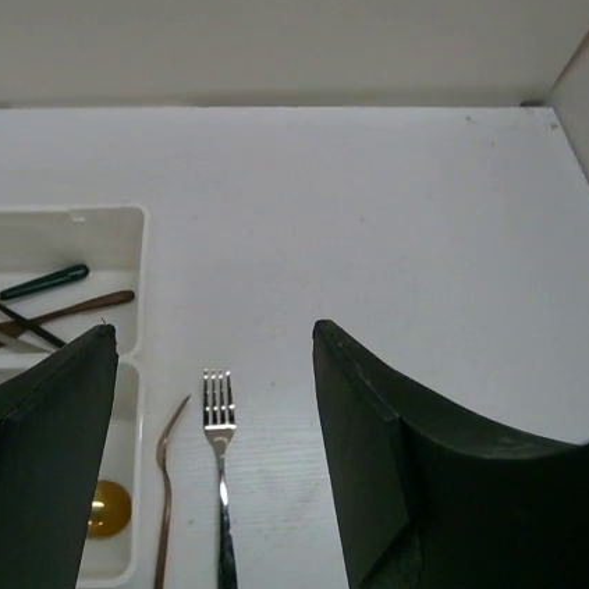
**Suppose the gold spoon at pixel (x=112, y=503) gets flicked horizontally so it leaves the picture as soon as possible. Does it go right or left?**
Left.

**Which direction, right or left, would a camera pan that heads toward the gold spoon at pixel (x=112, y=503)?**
Left.

